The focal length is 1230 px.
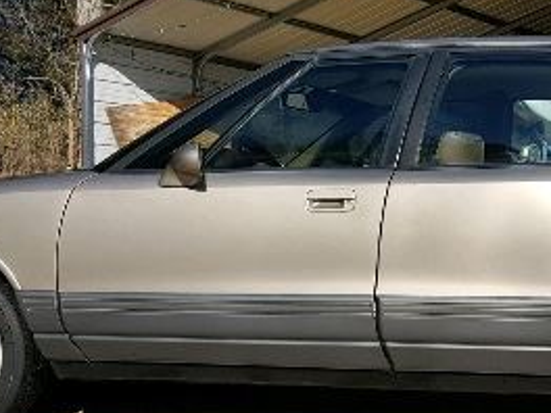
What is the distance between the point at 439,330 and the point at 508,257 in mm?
368

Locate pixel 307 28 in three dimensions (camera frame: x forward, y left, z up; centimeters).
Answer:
(1252, -33, 180)

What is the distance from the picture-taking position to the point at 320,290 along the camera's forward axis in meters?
4.57

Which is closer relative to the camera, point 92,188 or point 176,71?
point 92,188

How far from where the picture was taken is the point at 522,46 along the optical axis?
4669 mm

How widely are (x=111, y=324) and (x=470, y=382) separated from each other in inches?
56.0

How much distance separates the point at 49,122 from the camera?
70.7ft

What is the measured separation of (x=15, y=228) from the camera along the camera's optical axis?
506 centimetres

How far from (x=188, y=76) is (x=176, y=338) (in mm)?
8201

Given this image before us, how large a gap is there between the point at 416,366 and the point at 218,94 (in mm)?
1381

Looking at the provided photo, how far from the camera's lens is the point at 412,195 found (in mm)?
4505

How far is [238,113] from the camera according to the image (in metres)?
4.98

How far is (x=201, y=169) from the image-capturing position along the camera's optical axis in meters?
4.79

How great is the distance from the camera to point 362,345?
14.9 ft

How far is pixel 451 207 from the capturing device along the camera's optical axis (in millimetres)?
4433

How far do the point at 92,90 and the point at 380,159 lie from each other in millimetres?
6711

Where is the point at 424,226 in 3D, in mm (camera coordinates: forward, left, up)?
(4464, -544, -72)

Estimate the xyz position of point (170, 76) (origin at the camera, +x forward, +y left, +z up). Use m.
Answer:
(12.45, 1.02, 1.29)

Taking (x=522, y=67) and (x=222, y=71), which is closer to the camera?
(x=522, y=67)

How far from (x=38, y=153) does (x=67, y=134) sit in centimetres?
85
